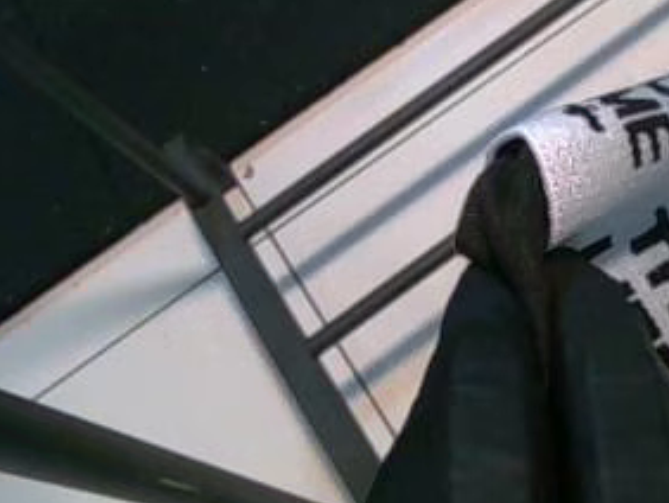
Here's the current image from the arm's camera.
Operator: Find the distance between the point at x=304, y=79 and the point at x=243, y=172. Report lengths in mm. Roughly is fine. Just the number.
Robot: 98
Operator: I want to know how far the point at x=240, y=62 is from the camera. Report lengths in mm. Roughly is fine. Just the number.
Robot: 875
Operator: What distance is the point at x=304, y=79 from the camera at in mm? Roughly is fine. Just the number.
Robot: 848
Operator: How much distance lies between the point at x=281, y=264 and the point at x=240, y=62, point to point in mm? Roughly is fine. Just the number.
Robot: 199
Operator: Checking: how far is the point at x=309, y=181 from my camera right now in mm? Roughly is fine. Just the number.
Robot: 787
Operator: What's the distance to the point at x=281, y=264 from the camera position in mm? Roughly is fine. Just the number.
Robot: 802
